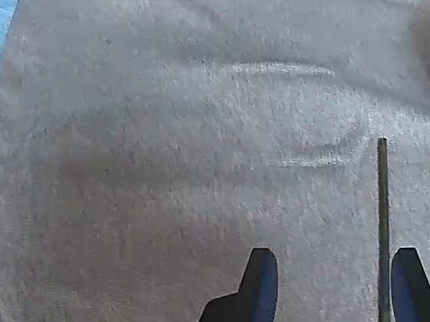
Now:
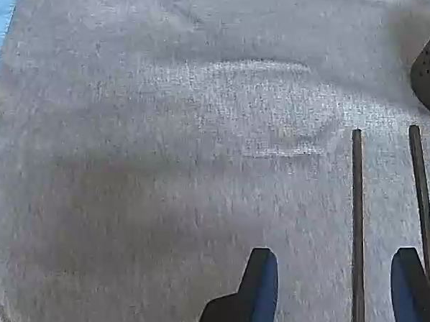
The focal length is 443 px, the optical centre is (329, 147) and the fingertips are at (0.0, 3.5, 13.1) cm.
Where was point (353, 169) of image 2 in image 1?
[378, 180]
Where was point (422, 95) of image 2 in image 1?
out of view
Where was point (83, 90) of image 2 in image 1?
[92, 91]
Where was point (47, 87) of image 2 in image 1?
[53, 87]
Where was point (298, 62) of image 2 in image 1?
[322, 65]
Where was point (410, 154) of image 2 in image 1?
out of view
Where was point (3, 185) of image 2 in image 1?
[7, 194]
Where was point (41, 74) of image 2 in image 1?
[47, 72]
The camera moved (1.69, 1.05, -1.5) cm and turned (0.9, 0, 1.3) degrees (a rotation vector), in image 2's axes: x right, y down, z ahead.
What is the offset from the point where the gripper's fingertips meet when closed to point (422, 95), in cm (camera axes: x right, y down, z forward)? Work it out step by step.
Same point in image 1: out of view, so can't triangulate
Depth by eye ≈ 35.4 cm
Right of the camera ≈ 7.6 cm
Down from the camera ≈ -4.2 cm
From the fingertips = (right, down, depth) - fingertips = (7.6, -4.2, 35.4) - (0.0, 3.5, 13.1) = (7.6, -7.7, 22.3) cm
If I closed now, would that point be between the fingertips? no
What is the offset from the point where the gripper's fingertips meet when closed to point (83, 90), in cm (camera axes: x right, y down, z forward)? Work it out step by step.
Same point in image 1: (92, 91)
Lens distortion: too large to triangulate
Depth by eye ≈ 26.1 cm
Right of the camera ≈ -16.4 cm
Down from the camera ≈ -3.9 cm
From the fingertips = (right, down, depth) - fingertips = (-16.4, -3.9, 26.1) - (0.0, 3.5, 13.1) = (-16.4, -7.4, 13.0) cm
If I closed now, would that point be between the fingertips? no
